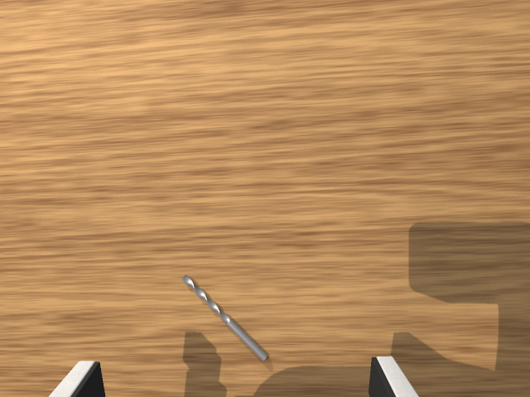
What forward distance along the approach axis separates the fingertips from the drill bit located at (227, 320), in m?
0.045 m
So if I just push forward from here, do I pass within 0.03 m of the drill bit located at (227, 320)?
yep
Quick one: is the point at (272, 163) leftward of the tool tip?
nope
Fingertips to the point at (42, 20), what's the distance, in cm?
21.0 cm
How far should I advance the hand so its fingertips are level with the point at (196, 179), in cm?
6.6 cm
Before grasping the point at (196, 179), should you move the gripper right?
nope
